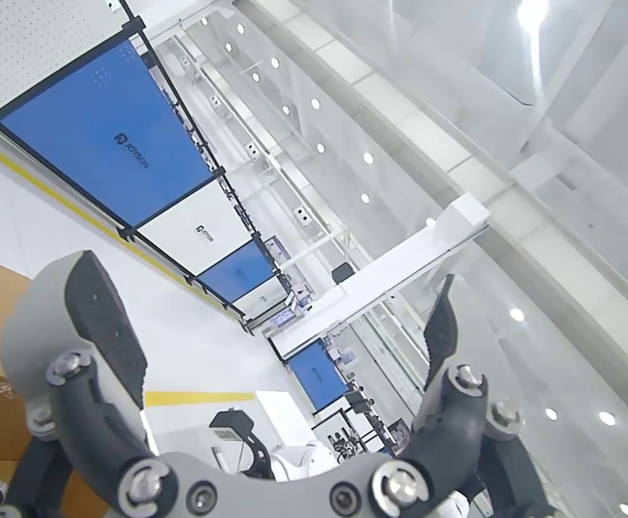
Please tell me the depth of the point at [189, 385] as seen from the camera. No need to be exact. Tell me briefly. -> 2.6m, roughly.
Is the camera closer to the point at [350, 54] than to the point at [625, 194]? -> No.
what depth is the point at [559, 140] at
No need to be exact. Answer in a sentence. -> The depth is 6.0m.
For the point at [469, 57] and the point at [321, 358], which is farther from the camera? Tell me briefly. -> the point at [321, 358]
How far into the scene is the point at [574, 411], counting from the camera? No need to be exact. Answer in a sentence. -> The depth is 7.3m.
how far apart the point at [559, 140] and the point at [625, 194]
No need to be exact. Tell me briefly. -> About 1.3m.
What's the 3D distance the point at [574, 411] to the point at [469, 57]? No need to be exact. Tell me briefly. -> Roughly 7.3m.
